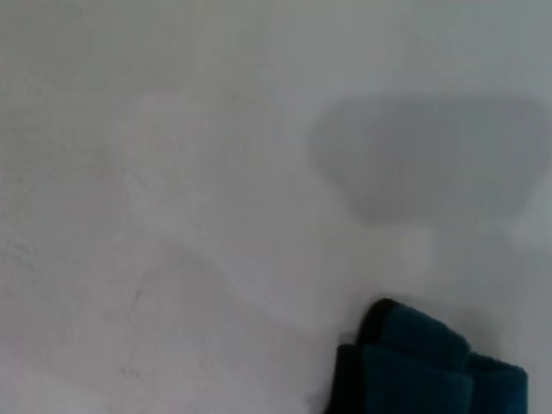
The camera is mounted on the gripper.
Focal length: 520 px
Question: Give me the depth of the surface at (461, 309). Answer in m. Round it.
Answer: 0.23

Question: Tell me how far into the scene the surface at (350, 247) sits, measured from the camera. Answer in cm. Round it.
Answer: 22

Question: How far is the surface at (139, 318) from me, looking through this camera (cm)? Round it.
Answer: 20

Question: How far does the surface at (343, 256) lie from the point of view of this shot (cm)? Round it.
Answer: 22

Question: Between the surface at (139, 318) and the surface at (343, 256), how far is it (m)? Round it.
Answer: 0.09

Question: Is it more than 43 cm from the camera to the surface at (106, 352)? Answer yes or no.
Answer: no

